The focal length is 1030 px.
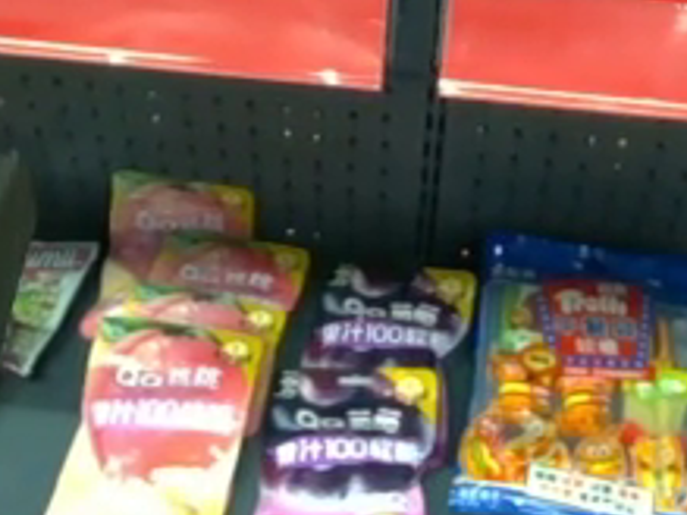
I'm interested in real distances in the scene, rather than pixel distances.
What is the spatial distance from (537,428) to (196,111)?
0.327 metres

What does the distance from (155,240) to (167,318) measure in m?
0.098

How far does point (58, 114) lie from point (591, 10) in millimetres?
538

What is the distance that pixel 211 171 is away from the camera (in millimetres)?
773

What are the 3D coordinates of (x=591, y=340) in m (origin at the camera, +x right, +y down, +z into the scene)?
(0.167, 0.056, 0.684)

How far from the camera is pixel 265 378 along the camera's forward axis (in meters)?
0.680

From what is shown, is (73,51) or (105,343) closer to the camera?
(73,51)

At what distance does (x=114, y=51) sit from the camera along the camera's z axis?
338 millimetres

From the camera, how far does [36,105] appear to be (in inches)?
30.11

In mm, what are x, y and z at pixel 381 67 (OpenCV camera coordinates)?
(13, -60, 327)

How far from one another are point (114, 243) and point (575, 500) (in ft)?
1.256

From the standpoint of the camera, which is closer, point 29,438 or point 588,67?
point 588,67

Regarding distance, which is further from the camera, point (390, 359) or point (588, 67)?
point (390, 359)

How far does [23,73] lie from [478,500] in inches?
17.31

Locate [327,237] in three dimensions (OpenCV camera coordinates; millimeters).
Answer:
(-10, -15, 792)

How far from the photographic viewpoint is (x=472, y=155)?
728mm

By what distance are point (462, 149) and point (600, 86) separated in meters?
0.408

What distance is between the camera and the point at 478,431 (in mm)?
637

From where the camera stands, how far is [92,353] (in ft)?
2.220

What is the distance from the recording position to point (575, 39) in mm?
316

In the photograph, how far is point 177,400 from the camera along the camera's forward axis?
655mm
